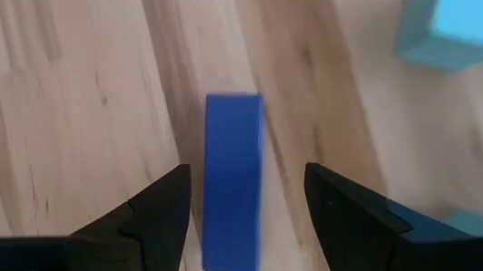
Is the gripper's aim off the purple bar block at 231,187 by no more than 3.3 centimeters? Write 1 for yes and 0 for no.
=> 1
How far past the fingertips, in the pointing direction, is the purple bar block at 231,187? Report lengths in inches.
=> The approach depth from the fingertips to the purple bar block at 231,187 is about 0.4 inches.
